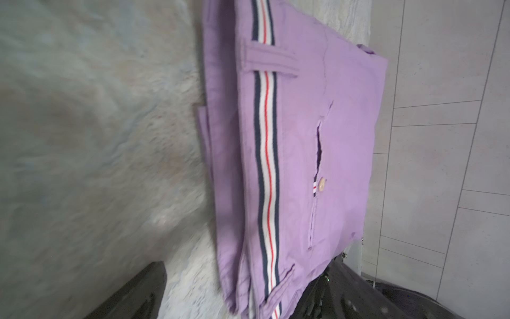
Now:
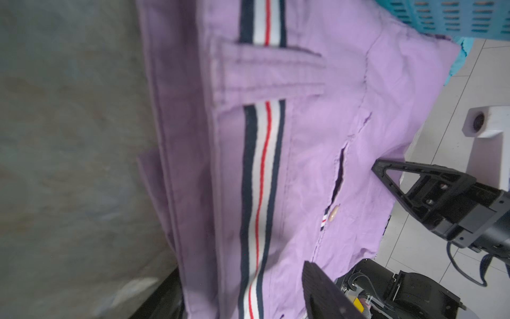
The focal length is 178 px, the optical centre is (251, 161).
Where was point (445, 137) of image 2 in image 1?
[406, 67]
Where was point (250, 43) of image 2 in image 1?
moved
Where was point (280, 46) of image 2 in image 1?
moved
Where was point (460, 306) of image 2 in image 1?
out of view
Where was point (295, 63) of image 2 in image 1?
moved
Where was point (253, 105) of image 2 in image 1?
moved
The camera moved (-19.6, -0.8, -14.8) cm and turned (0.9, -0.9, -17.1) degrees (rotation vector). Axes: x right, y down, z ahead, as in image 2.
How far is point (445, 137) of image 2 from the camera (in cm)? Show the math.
Match in image 1: (406, 67)
Lens distortion: small, but non-square pixels can throw off triangulation
Depth by eye ≈ 50.5 cm
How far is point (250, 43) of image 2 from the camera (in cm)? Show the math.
Match in image 1: it moved, so can't triangulate
Depth by eye ≈ 5.3 cm
